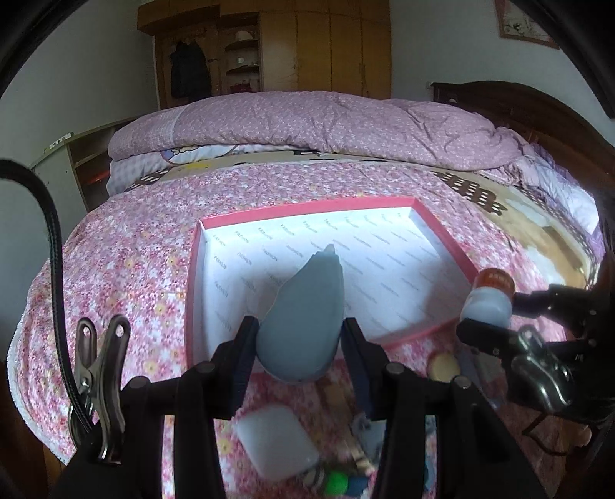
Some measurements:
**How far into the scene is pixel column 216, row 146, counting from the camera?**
I'd estimate 0.646 m.

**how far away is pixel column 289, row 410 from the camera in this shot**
About 0.137 m.

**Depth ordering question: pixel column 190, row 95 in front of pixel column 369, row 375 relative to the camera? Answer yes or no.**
No.

